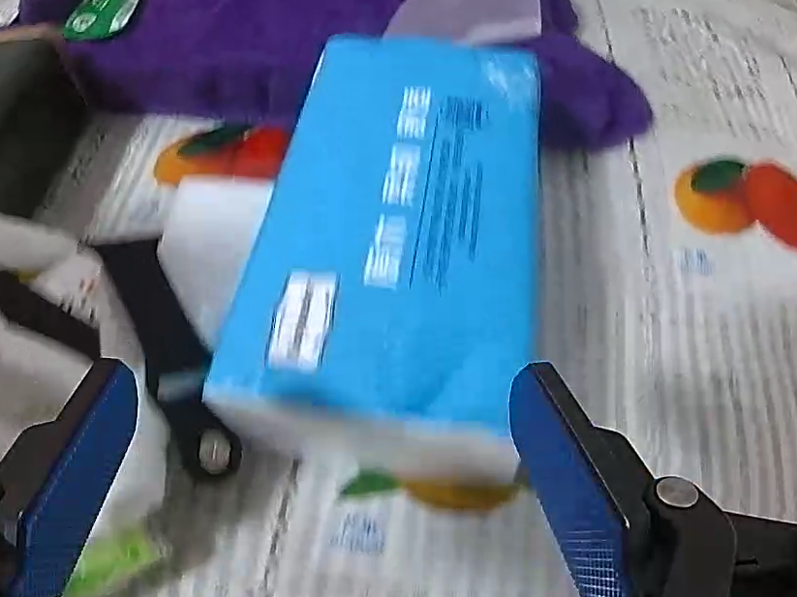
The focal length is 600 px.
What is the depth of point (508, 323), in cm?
15.2
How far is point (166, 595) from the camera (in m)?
0.164
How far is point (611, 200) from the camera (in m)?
0.239
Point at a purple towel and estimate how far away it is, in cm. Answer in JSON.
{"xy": [312, 0], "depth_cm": 35.8}
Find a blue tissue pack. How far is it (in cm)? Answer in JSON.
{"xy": [390, 252], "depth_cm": 16.9}
